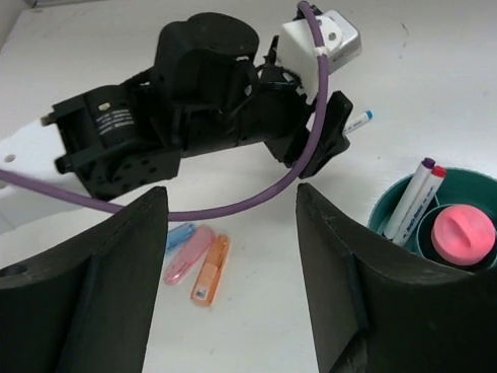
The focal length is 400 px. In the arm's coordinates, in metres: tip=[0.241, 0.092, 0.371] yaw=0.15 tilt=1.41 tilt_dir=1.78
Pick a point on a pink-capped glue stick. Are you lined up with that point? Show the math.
Pink-capped glue stick: pixel (197, 244)
Going straight down, the gripper lands at: (344, 312)
Gap right in the picture ~ -0.174 m
Gap up in the picture ~ 0.087 m
Picture right, in the arm's axes = (cos(yaw), sin(yaw)) = (cos(0.15), sin(0.15)) = (0.989, 0.149)
Picture up, in the arm's axes = (-sin(yaw), cos(yaw)) = (-0.149, 0.989)
Move = gap right * picture right + gap up * picture up = -0.174 * (0.989, 0.149) + 0.087 * (-0.149, 0.989) = (-0.185, 0.060) m
Goal = tip + move = (0.241, 0.092) + (-0.185, 0.060) = (0.056, 0.152) m
Distance to move = sqrt((-0.185)**2 + 0.060**2) = 0.194 m
Lined up (within 0.02 m)? 0.194 >= 0.02, so no
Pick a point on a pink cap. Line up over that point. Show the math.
Pink cap: pixel (463, 236)
Going straight down, the gripper lands at: (344, 312)
Gap right in the picture ~ 0.108 m
Gap up in the picture ~ 0.027 m
Picture right, in the arm's axes = (cos(yaw), sin(yaw)) = (cos(0.15), sin(0.15)) = (0.989, 0.149)
Picture up, in the arm's axes = (-sin(yaw), cos(yaw)) = (-0.149, 0.989)
Move = gap right * picture right + gap up * picture up = 0.108 * (0.989, 0.149) + 0.027 * (-0.149, 0.989) = (0.103, 0.043) m
Goal = tip + move = (0.241, 0.092) + (0.103, 0.043) = (0.344, 0.135) m
Distance to move = sqrt(0.103**2 + 0.043**2) = 0.112 m
Lined up before moving (within 0.02 m)? 0.112 >= 0.02, so no
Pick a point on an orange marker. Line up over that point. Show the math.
Orange marker: pixel (204, 289)
Going straight down, the gripper lands at: (344, 312)
Gap right in the picture ~ -0.162 m
Gap up in the picture ~ 0.032 m
Picture right, in the arm's axes = (cos(yaw), sin(yaw)) = (cos(0.15), sin(0.15)) = (0.989, 0.149)
Picture up, in the arm's axes = (-sin(yaw), cos(yaw)) = (-0.149, 0.989)
Move = gap right * picture right + gap up * picture up = -0.162 * (0.989, 0.149) + 0.032 * (-0.149, 0.989) = (-0.165, 0.008) m
Goal = tip + move = (0.241, 0.092) + (-0.165, 0.008) = (0.076, 0.100) m
Distance to move = sqrt((-0.165)**2 + 0.008**2) = 0.165 m
Lined up before moving (within 0.02 m)? 0.165 >= 0.02, so no
